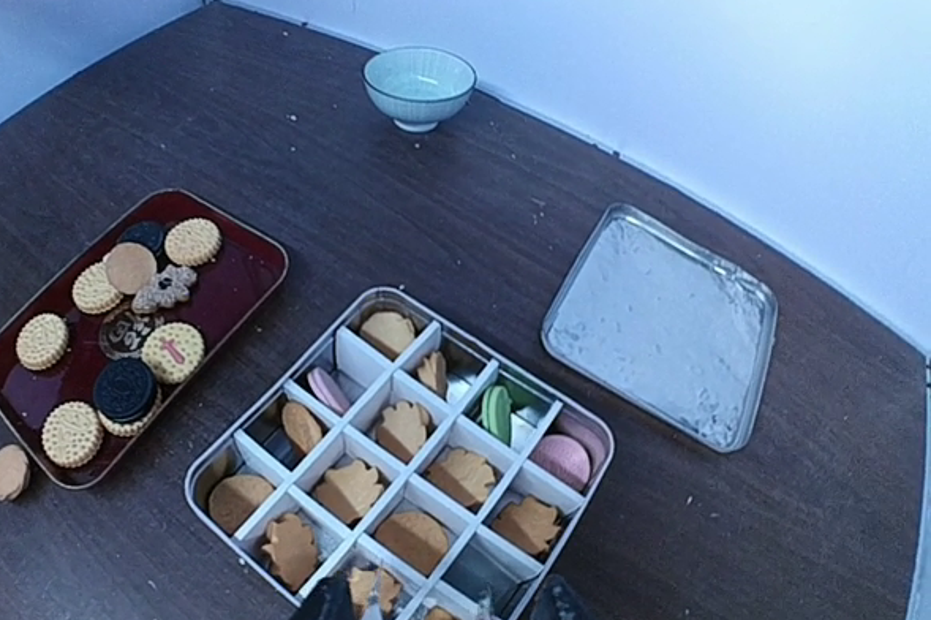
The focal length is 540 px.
Which way should the camera pan to bring the lid to the centre of the view, left or right?
=> right
In a left-to-right scan of the image, is the red tray at (247, 271) met after or before the midpoint?
=> before
